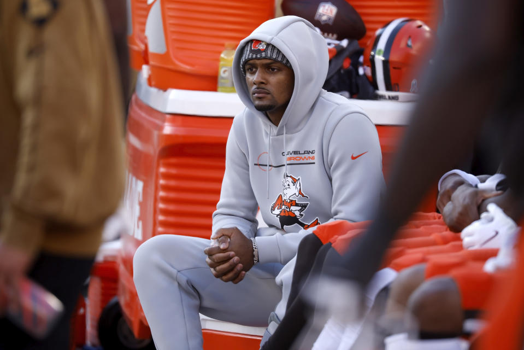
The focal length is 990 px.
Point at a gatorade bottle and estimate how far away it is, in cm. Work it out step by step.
Location: (226, 69)
Edge pixels: (224, 92), (229, 42)
Size in the image = sqrt((229 - 224)^2 + (92 - 42)^2) = 50 px
Physical size ≈ 19.7 cm
Distance = focal length * physical size / size in the image = 990 * 19.7 / 50 = 390.1 cm
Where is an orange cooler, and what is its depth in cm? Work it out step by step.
Location: (192, 169)
Edge pixels: (127, 211), (411, 104)
Size in the image = sqrt((411 - 127)^2 + (211 - 104)^2) = 303 px
Physical size ≈ 118.8 cm
Distance = focal length * physical size / size in the image = 990 * 118.8 / 303 = 388.2 cm
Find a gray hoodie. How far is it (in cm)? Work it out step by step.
Location: (298, 151)
Edge pixels: (284, 263), (308, 22)
Size in the image = sqrt((308 - 284)^2 + (263 - 22)^2) = 242 px
Physical size ≈ 81.1 cm
Distance = focal length * physical size / size in the image = 990 * 81.1 / 242 = 331.8 cm
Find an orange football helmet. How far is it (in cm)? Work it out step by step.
Location: (397, 55)
Edge pixels: (377, 93), (417, 19)
Size in the image = sqrt((417 - 377)^2 + (93 - 19)^2) = 84 px
Physical size ≈ 34.8 cm
Distance = focal length * physical size / size in the image = 990 * 34.8 / 84 = 410.1 cm
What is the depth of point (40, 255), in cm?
236.9
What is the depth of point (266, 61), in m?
3.411
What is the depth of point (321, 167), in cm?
325.5
